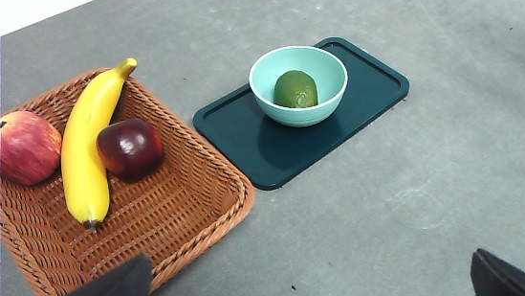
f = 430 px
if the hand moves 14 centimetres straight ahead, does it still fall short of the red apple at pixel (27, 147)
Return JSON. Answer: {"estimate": true}
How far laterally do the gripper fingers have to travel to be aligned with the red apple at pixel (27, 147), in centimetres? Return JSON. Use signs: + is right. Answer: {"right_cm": -28.5}
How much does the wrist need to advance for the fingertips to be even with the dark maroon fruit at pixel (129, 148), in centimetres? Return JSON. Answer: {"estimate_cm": 31.1}
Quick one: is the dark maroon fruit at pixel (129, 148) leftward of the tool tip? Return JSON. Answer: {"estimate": true}
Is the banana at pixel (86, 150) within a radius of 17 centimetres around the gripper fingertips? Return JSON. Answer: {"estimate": false}
